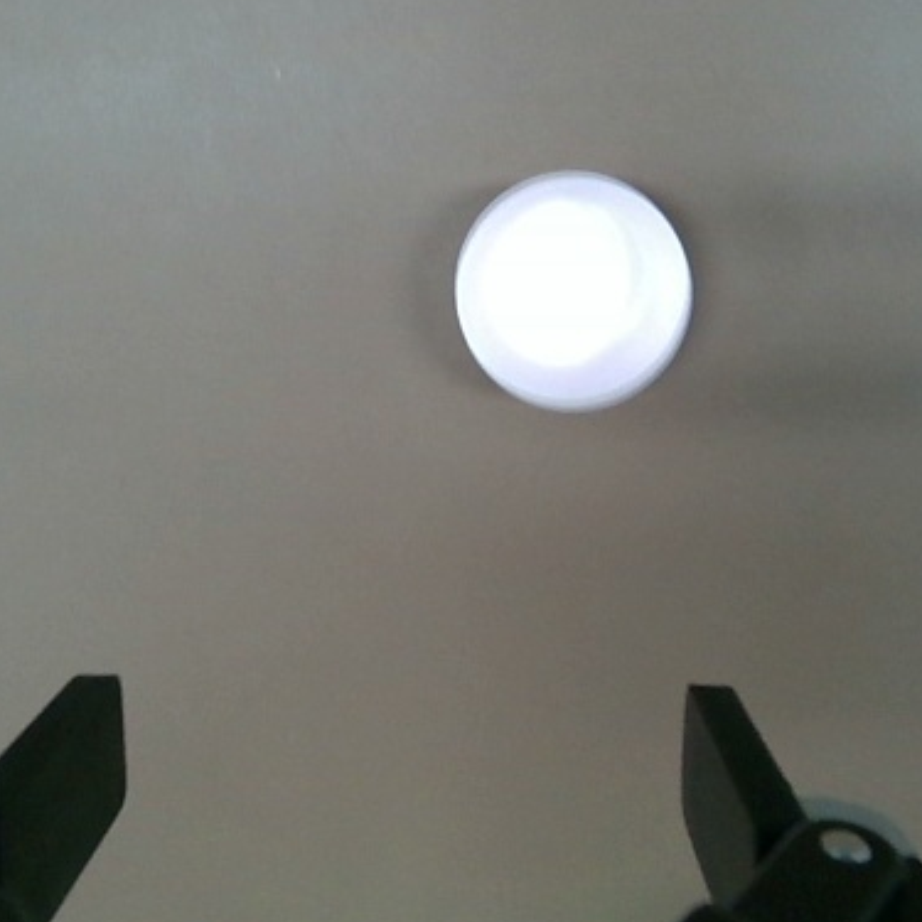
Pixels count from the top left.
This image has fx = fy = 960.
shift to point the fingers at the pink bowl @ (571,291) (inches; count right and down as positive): (2.7, -3.1)
